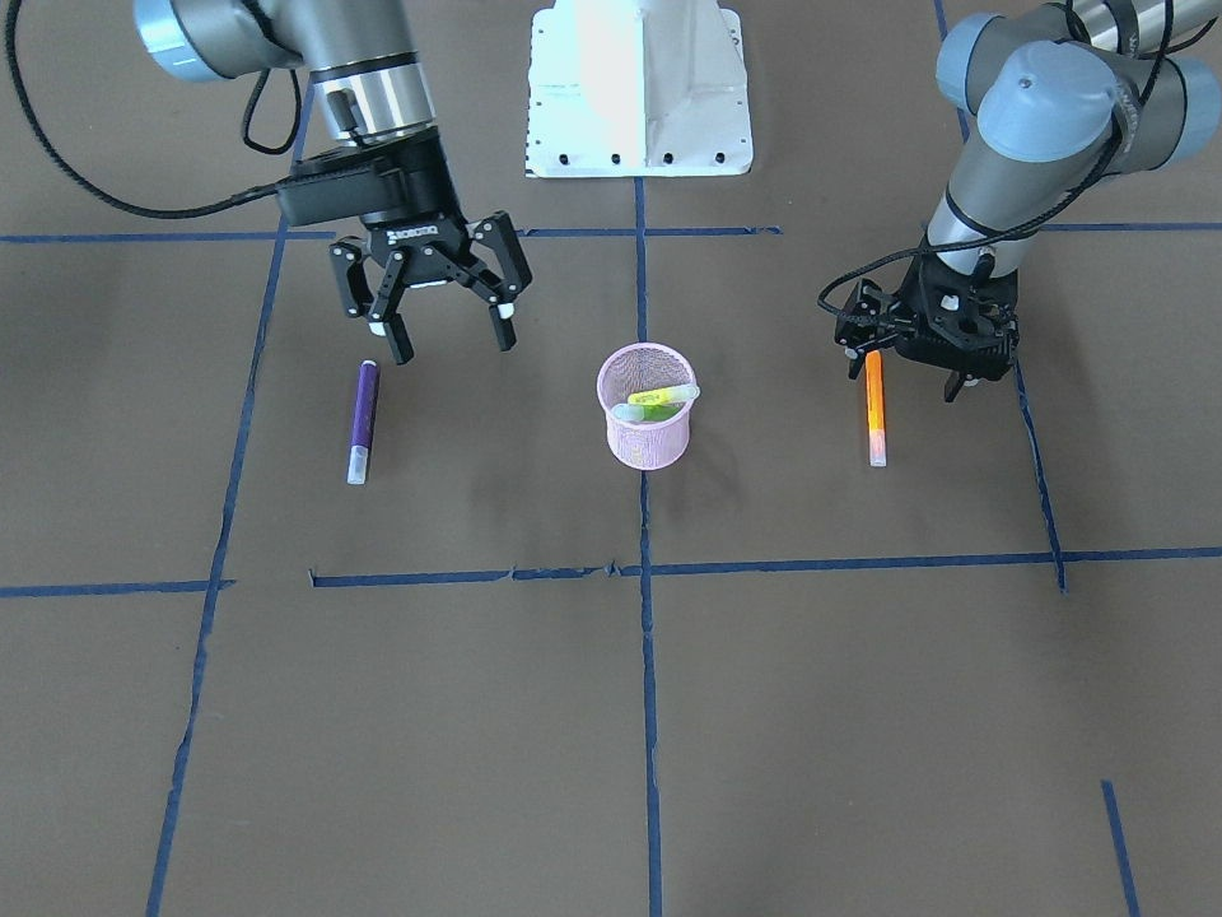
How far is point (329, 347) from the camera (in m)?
0.919
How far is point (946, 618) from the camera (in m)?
0.830
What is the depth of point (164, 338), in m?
0.917
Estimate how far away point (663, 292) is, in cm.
96.1
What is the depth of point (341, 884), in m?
0.715
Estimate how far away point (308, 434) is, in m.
0.880
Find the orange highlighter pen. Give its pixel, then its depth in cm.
(873, 359), 93.0 cm
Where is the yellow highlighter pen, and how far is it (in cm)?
(660, 396), 83.4 cm
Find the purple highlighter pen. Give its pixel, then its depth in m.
(365, 405), 0.882 m
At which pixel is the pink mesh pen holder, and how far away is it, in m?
(630, 369), 0.859 m
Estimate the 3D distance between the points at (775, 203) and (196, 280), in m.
0.642
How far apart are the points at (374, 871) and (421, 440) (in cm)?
39.4
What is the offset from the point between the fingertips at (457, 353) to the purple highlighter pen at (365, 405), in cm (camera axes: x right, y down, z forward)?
-13.8, 3.1, 16.4
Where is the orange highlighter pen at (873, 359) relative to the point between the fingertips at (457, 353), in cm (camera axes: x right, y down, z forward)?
38.0, -2.0, 21.2
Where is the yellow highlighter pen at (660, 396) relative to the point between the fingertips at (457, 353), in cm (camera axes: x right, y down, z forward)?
15.9, 2.6, 11.6
